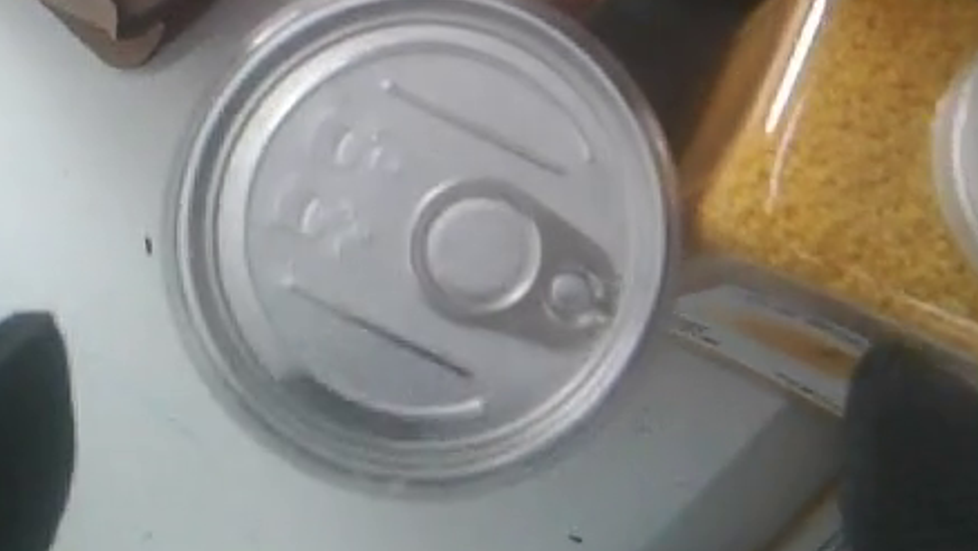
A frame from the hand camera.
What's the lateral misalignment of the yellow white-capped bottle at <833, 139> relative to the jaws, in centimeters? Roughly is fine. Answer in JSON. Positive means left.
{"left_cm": -5}

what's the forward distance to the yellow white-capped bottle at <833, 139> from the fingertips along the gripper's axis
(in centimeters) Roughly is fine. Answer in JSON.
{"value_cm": 4}

